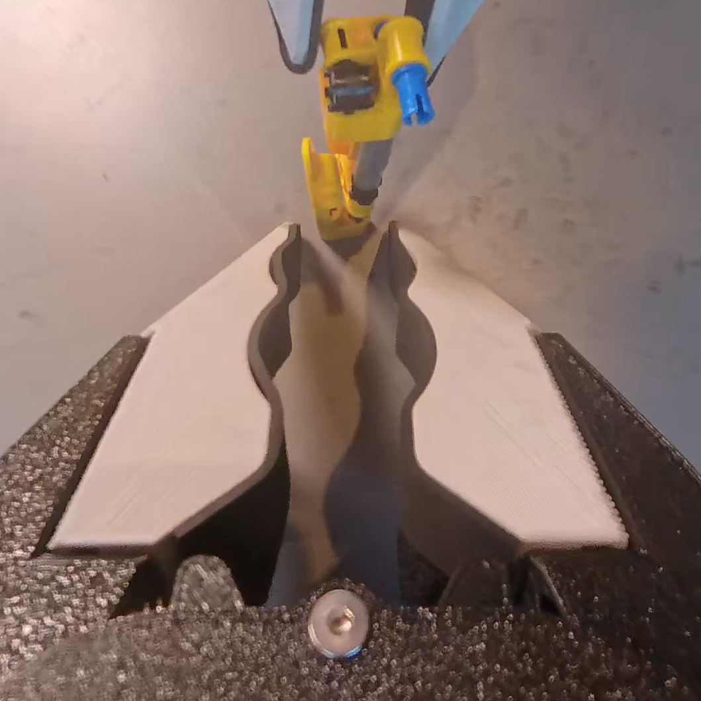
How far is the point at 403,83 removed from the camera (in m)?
0.08

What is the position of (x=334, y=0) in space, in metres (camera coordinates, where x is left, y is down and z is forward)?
(0.005, -0.115, 0.161)

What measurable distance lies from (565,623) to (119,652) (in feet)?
0.14

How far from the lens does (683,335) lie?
149 millimetres

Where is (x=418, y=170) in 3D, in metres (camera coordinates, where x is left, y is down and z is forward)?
(-0.021, -0.055, 0.155)

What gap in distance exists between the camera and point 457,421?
8.1cm

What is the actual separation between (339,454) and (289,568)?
30mm

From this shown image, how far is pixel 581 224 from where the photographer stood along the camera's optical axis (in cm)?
15.3

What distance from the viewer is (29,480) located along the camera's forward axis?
7.3 cm

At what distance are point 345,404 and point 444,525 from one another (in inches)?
2.97

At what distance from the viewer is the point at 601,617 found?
60 mm

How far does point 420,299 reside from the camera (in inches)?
4.09

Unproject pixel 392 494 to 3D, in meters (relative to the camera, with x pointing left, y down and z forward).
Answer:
(-0.011, 0.036, 0.145)

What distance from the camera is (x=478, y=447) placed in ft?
0.25

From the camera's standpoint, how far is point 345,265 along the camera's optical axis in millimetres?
152
